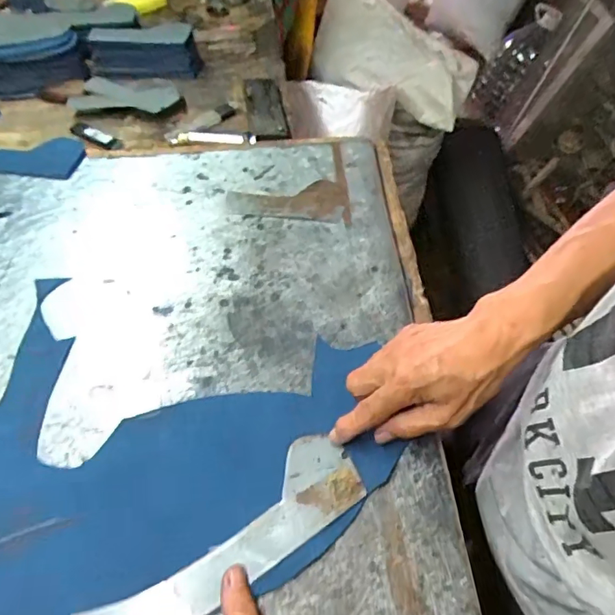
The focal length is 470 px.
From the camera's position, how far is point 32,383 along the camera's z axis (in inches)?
16.72

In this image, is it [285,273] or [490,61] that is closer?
[285,273]

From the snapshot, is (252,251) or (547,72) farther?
(547,72)

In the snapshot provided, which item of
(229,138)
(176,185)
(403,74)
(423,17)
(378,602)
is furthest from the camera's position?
(423,17)

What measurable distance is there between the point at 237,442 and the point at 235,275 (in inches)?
6.97

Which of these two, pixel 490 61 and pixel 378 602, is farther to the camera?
pixel 490 61

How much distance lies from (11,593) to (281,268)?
1.131ft

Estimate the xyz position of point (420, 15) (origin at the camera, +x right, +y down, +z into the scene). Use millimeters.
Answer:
(460, -1189, 1916)

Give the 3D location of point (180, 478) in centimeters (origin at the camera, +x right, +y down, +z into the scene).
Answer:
(-10.1, 13.6, 38.0)

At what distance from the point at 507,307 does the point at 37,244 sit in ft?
1.564

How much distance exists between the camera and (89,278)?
1.608 ft

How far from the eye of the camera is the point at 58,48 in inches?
27.42

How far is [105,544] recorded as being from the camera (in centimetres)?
34.9

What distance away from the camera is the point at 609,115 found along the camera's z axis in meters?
1.545

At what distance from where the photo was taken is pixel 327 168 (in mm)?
580

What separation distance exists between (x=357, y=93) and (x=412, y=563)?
835mm

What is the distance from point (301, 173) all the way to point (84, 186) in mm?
261

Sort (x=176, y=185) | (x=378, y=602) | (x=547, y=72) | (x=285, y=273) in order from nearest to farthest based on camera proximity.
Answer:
(x=378, y=602)
(x=285, y=273)
(x=176, y=185)
(x=547, y=72)

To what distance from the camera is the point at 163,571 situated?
34.3 cm

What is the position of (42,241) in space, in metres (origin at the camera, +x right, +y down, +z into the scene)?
(-0.290, -0.073, 0.517)

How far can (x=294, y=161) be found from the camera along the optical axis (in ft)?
1.902

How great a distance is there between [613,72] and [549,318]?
156.4cm

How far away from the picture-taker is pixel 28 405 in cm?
41.1
